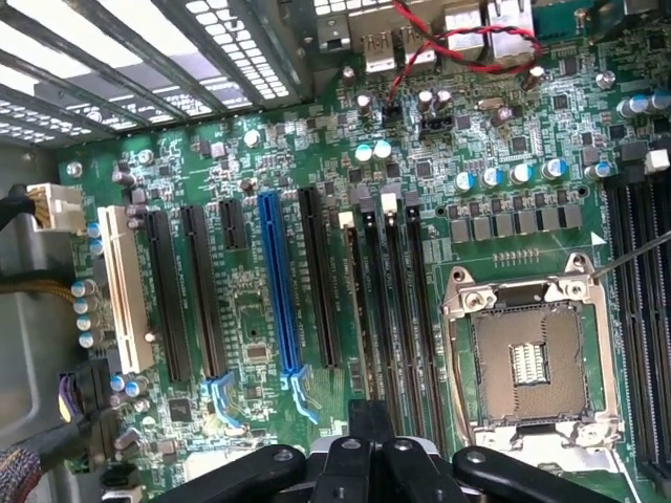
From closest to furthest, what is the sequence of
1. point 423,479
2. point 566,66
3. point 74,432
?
point 423,479 < point 74,432 < point 566,66

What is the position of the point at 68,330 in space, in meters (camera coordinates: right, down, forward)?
(-0.144, 0.040, 0.221)

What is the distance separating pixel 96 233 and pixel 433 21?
0.19 metres

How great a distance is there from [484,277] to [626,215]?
6.9 centimetres

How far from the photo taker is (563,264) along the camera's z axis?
197 millimetres

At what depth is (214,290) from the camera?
21.7 cm

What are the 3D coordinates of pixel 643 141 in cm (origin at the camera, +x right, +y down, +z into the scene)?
(14.3, -5.3, 18.9)

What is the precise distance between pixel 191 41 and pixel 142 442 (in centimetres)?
20.6

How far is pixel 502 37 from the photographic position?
6.59 inches

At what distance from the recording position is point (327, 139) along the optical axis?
0.21 m

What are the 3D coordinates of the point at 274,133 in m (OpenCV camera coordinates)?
(-0.031, -0.063, 0.210)

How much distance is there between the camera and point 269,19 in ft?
0.44

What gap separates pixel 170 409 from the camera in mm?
224

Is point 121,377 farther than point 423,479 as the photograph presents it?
Yes

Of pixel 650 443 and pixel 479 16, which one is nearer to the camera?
pixel 479 16

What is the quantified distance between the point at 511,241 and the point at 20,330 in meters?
0.24

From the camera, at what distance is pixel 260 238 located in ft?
0.70

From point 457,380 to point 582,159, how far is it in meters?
0.12

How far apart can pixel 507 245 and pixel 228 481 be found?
166mm

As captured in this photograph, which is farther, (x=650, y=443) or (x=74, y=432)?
(x=650, y=443)

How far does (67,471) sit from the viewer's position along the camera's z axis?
215mm

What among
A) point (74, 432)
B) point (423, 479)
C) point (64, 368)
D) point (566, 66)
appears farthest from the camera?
point (64, 368)

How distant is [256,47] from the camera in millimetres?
145
